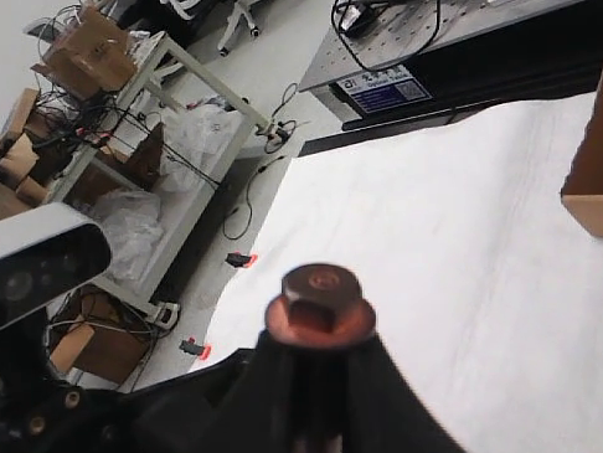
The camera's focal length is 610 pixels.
Query: what depth is the surface at column 180, row 289 at
I need it in feet. Digits only.
Result: 9
Query: Looking at this photo, is the surface at column 281, row 153 or the surface at column 417, row 5 farther from where the picture was taken?
Result: surface at column 281, row 153
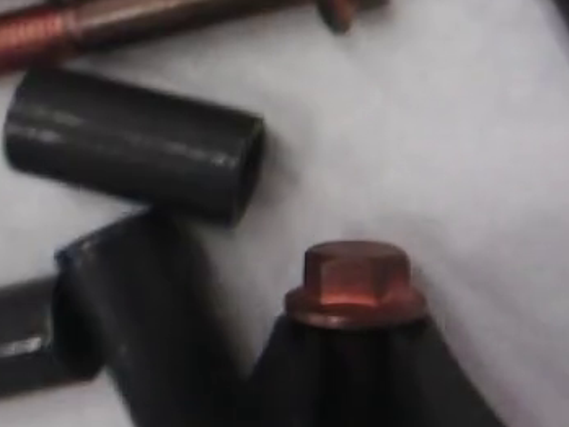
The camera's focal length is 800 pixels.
Query: Looking at this photo, is the surface at column 427, row 349 or the surface at column 317, row 41 farther from where the picture was taken?
Result: surface at column 317, row 41
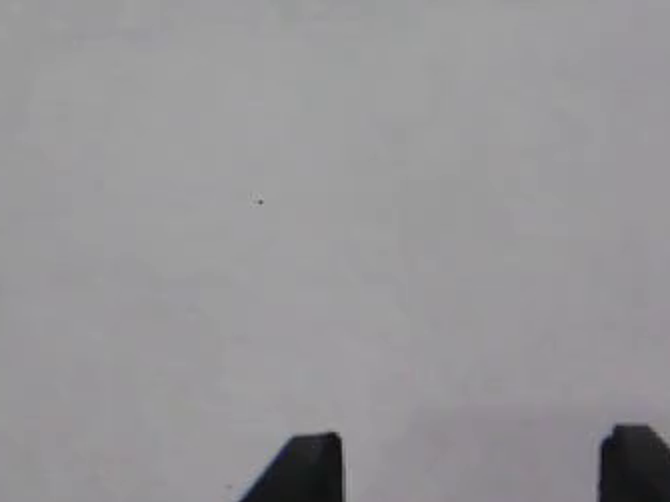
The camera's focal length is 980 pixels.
Query: Looking at this photo, is the surface at column 185, row 433 or the surface at column 41, row 91 farther from where the picture was taken?
Result: surface at column 41, row 91
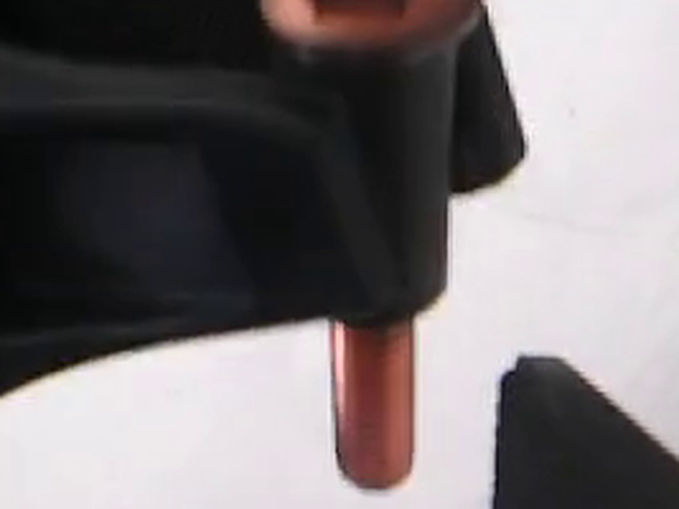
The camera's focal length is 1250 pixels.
Query: Looking at this photo, is the surface at column 550, row 497 or the surface at column 479, row 115 farther from where the picture was taken?
Result: surface at column 479, row 115
